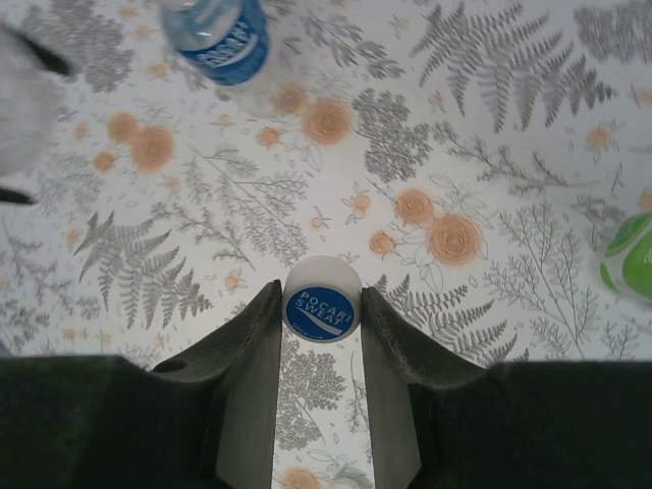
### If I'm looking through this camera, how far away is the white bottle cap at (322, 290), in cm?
~13.1 centimeters

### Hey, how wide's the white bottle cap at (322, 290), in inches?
~1.0 inches

